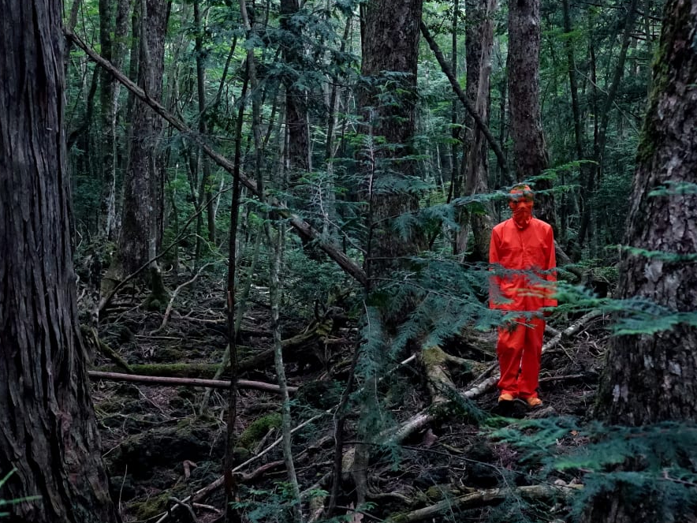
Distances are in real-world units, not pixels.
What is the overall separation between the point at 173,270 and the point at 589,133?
16.0 m

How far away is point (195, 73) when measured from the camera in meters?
22.3

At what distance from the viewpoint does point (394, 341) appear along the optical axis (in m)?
3.23

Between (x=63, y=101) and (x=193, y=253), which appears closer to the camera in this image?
(x=63, y=101)

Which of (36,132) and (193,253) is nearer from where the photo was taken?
(36,132)

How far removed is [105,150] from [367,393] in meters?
15.2

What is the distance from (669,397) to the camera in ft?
8.09

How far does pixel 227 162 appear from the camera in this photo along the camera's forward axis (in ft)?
17.9

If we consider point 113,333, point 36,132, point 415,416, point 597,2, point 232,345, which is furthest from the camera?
point 597,2

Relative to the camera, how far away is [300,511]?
3.80 meters

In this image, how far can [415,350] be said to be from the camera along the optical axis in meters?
7.15

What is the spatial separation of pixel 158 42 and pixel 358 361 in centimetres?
1002

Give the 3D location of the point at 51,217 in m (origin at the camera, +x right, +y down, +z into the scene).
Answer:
(-1.55, -0.23, 3.58)

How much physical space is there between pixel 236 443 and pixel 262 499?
1248 mm

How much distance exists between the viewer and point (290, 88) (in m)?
4.43

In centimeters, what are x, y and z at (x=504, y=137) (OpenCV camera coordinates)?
(539, -428, 2305)

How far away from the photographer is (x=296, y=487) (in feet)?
12.5

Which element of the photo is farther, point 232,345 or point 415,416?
point 415,416

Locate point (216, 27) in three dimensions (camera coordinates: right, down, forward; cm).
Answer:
(-92, -163, 470)

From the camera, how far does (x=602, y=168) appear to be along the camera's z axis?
18.1 m

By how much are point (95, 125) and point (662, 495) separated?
21639 millimetres

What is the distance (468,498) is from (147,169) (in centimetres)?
951

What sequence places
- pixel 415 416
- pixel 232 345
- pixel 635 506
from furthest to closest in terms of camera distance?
pixel 415 416
pixel 232 345
pixel 635 506
